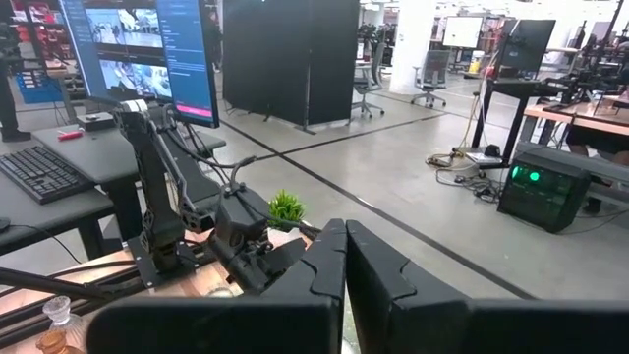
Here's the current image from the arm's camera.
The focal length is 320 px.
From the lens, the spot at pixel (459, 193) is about three hundred eleven centimetres away.
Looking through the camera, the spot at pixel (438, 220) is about two hundred sixty-six centimetres away.
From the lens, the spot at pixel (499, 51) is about three hundred twenty-two centimetres away.
